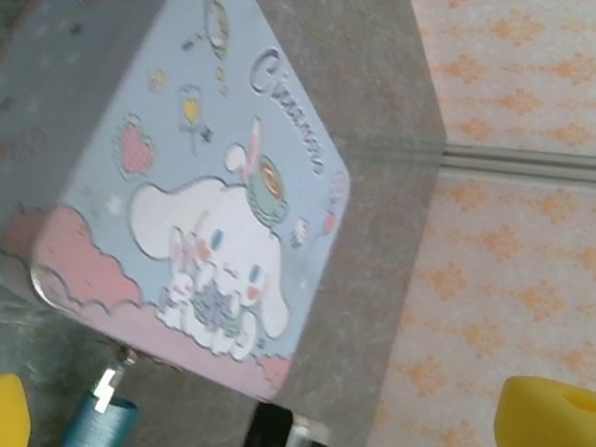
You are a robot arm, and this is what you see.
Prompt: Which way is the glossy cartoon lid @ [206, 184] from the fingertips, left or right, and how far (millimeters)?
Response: Left 19 millimeters.

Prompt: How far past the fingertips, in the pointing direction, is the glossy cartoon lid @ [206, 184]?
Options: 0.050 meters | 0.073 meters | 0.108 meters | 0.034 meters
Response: 0.108 meters

